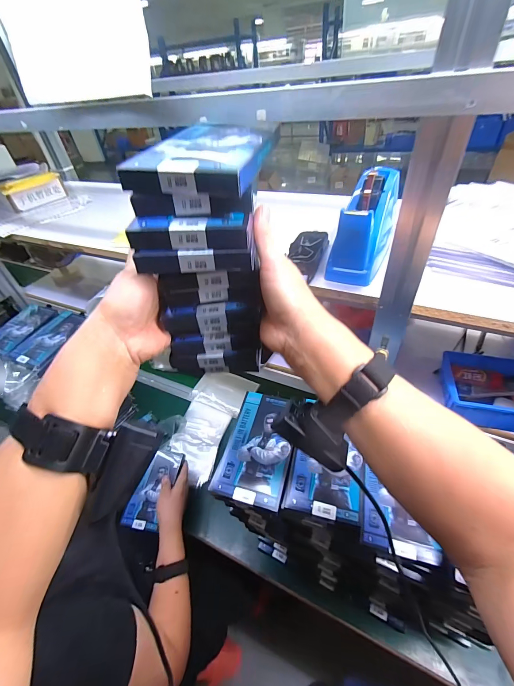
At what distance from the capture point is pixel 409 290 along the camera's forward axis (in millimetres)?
355

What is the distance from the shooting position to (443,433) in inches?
8.63

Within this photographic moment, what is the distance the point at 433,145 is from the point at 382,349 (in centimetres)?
24.7

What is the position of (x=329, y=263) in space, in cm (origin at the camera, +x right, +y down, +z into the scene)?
(11.0, -12.0, 45.7)

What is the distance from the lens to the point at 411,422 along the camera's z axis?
222 mm

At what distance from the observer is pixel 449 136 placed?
0.830 ft

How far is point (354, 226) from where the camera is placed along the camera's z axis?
0.411 metres

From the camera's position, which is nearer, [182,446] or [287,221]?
[287,221]

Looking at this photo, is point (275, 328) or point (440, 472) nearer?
point (440, 472)

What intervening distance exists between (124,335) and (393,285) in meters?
0.302

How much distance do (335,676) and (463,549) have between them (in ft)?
3.412

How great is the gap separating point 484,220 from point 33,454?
2.317 ft

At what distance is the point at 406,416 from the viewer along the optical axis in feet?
0.737

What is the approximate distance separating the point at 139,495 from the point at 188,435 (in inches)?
7.60

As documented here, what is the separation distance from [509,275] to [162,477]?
74.5cm

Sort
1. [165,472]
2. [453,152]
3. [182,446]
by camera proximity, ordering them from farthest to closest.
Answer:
[182,446] → [165,472] → [453,152]

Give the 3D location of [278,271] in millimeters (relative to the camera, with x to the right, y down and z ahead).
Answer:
(18, -61, 257)

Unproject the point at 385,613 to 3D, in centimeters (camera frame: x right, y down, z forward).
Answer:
(22.9, 48.2, 54.0)

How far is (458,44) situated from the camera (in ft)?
0.715

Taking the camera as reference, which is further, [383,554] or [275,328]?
[383,554]

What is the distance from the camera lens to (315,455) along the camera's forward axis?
0.268 metres

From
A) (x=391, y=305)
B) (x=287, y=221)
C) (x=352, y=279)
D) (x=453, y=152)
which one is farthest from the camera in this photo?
(x=287, y=221)

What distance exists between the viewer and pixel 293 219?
549mm
